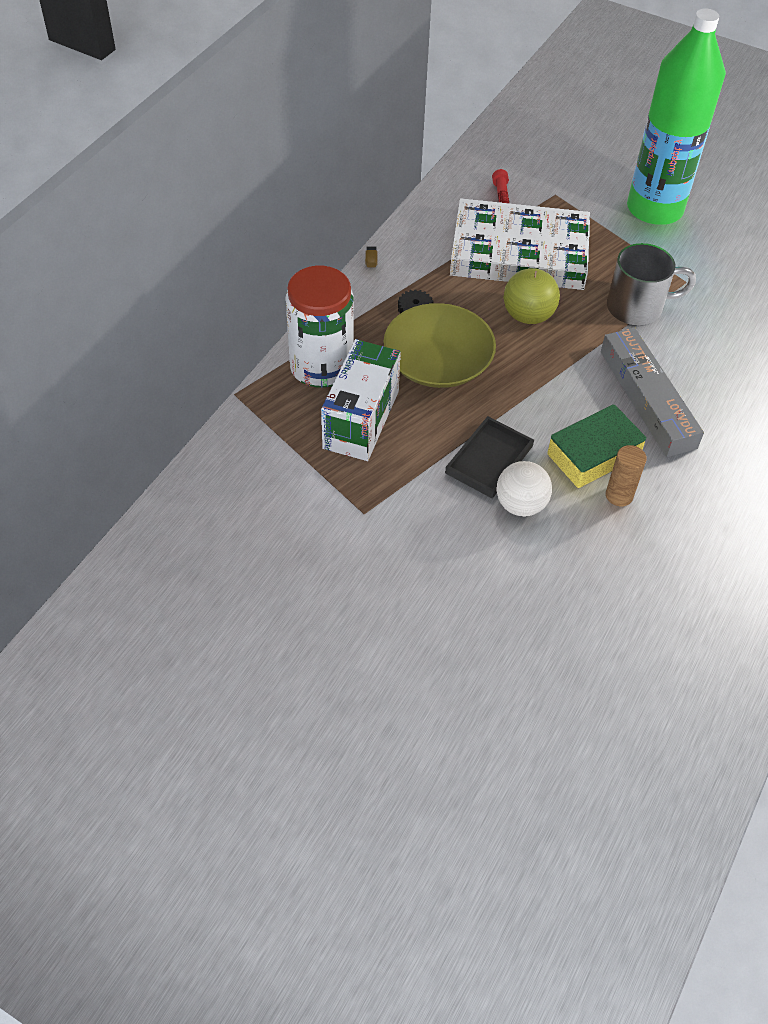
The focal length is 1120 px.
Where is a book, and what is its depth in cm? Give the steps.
Position in the image: (520, 242)
Opposite edges: (454, 236), (588, 251)
Size in pixels = sqrt((588 - 454)**2 + (251 - 236)**2) = 135 px
Physical size ~ 19.3 cm
Distance = focal length * physical size / size in pixels = 1120 * 19.3 / 135 = 160.1 cm
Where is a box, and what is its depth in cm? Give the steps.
Position in the image: (360, 400)
Opposite edges: (337, 452), (383, 346)
Size in pixels = sqrt((383 - 337)**2 + (452 - 346)**2) = 116 px
Physical size ~ 14.7 cm
Distance = focal length * physical size / size in pixels = 1120 * 14.7 / 116 = 141.9 cm
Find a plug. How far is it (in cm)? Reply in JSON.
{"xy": [371, 257], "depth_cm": 162.3}
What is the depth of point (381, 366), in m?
1.408
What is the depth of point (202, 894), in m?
1.102
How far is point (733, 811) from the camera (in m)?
1.163
